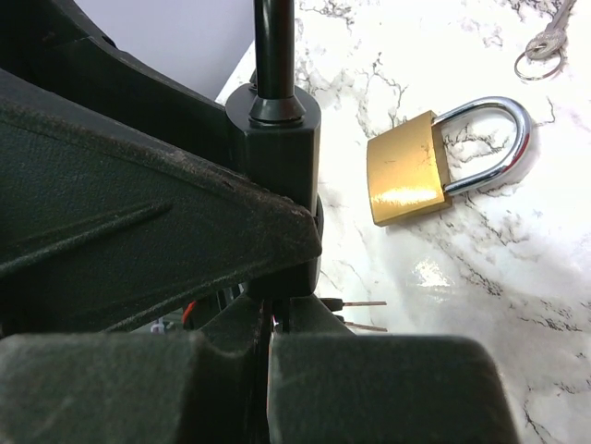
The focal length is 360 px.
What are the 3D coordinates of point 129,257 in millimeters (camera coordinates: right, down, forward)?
(-38, 8, 81)

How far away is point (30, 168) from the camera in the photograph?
6.6cm

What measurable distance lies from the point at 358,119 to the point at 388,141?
6.2cm

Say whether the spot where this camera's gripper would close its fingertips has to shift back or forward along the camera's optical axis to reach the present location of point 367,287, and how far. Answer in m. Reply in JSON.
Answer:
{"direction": "forward", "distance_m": 0.101}

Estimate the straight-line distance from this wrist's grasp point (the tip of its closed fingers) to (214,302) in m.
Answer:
0.26

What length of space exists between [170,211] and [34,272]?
32 millimetres

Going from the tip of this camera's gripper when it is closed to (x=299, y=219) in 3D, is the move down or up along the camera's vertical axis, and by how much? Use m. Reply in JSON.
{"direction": "up", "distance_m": 0.021}

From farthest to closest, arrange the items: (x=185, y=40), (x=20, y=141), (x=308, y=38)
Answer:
1. (x=185, y=40)
2. (x=308, y=38)
3. (x=20, y=141)

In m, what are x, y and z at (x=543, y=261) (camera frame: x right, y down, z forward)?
(0.121, 0.018, 0.176)

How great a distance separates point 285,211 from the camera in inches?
3.21

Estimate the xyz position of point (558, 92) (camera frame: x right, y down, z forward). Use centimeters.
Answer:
(13.9, -7.0, 19.2)

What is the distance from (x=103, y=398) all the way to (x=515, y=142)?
215 mm

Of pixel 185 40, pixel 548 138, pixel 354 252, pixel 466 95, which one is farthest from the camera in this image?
pixel 185 40

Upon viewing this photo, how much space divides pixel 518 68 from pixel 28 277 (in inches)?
9.93

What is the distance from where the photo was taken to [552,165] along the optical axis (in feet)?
0.60

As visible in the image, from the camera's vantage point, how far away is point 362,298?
251mm

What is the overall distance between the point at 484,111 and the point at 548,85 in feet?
0.11

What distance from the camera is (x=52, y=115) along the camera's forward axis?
6.4 centimetres

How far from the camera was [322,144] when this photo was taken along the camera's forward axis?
1.074ft

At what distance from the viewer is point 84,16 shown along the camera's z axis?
0.13 meters

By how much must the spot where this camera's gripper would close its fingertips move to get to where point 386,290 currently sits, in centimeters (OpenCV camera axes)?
(6.4, 2.4, 8.9)

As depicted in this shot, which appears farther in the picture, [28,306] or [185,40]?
[185,40]

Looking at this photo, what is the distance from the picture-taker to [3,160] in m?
0.06

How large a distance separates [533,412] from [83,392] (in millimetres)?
196

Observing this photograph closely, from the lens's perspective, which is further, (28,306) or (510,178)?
(510,178)

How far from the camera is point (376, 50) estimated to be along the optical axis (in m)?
0.31

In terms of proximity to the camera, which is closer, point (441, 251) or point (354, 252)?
point (441, 251)
